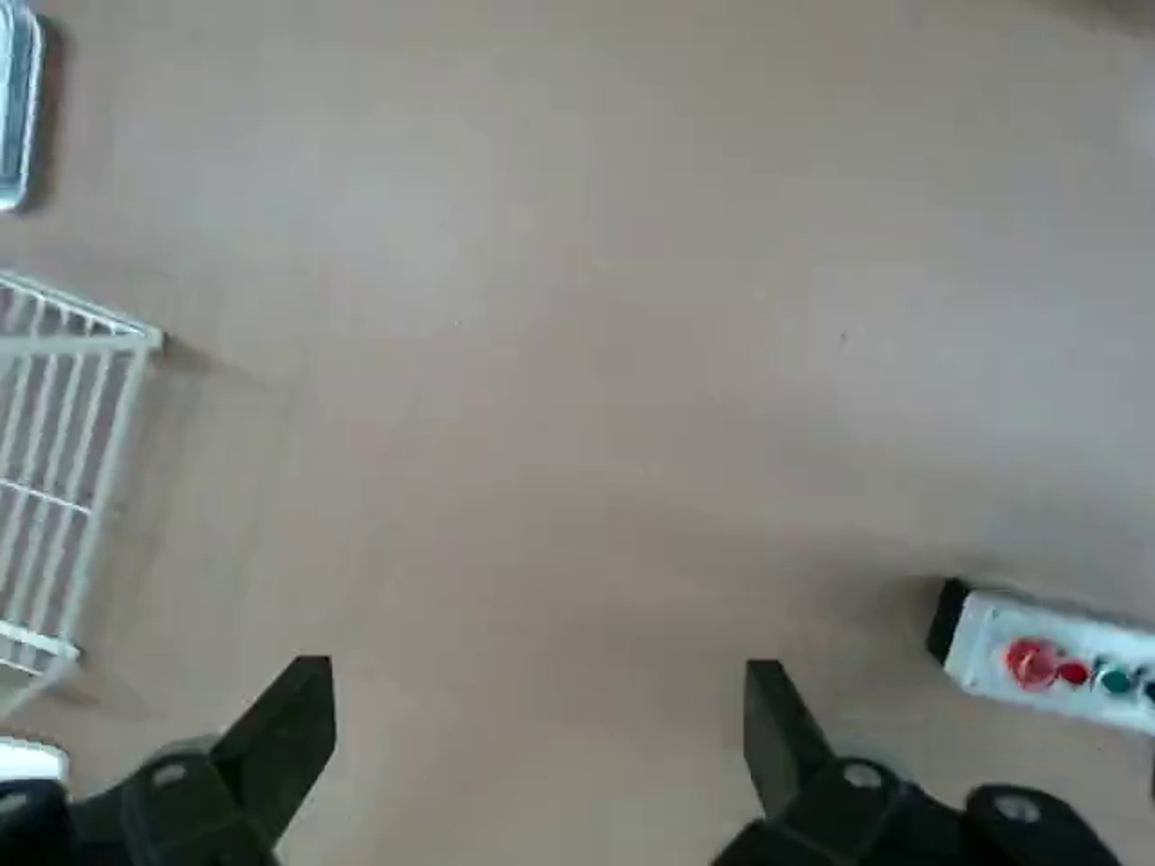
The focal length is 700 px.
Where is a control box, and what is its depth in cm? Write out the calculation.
Position in the image: (1013, 648)
Endpoints: (1035, 707), (1060, 607)
Size in the image = sqrt((1060 - 1035)^2 + (707 - 607)^2) = 103 px
True size ≈ 8.1 cm
Depth = focal length * true size / size in the image = 700 * 8.1 / 103 = 55.0 cm
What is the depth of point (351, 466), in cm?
58.6
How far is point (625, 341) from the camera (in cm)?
56.4
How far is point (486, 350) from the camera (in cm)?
56.8
